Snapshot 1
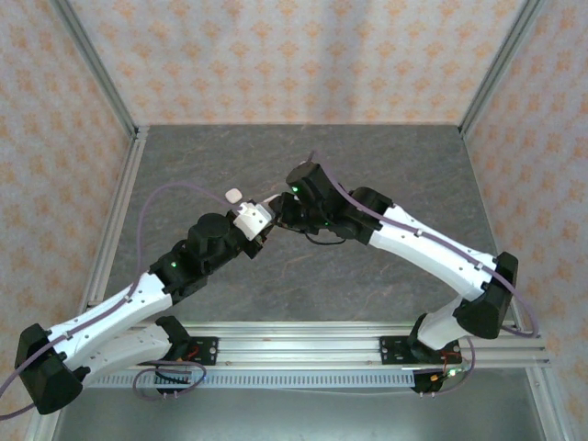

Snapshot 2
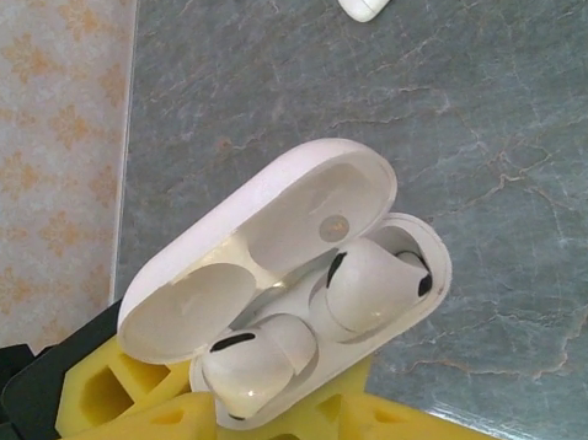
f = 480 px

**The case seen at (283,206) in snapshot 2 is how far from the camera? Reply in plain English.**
3.3 in, roughly.

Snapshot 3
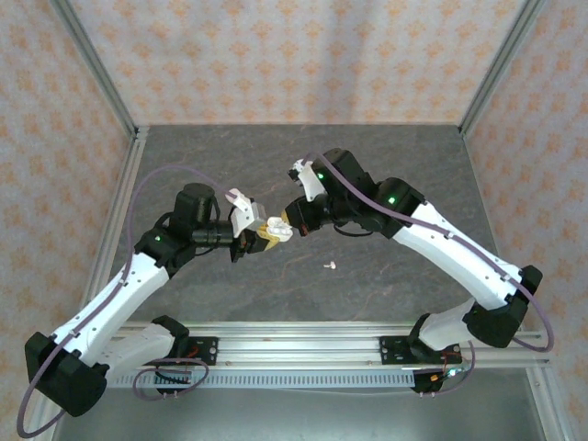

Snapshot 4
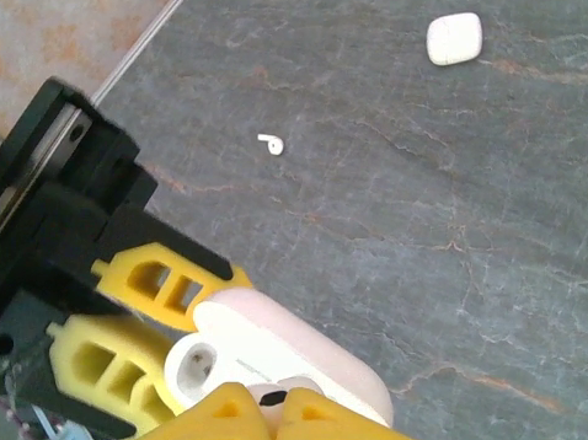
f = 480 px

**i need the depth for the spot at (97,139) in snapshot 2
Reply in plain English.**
The camera is 25.8 in from the spot at (97,139) in snapshot 2.

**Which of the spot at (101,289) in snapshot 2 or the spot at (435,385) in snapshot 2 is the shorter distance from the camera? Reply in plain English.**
The spot at (435,385) in snapshot 2 sits closer.

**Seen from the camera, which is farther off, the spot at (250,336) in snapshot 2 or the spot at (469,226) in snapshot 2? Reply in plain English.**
The spot at (469,226) in snapshot 2, I'd say.

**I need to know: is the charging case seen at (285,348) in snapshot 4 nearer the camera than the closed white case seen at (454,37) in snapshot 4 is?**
yes

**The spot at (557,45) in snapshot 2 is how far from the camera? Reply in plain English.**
I'd say 12.0 in.

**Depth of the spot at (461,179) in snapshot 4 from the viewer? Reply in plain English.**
15.7 in, roughly.

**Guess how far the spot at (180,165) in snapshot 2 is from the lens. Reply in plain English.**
It's 20.7 in away.

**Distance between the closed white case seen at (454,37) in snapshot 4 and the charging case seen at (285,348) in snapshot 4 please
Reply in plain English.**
14.9 in or so.

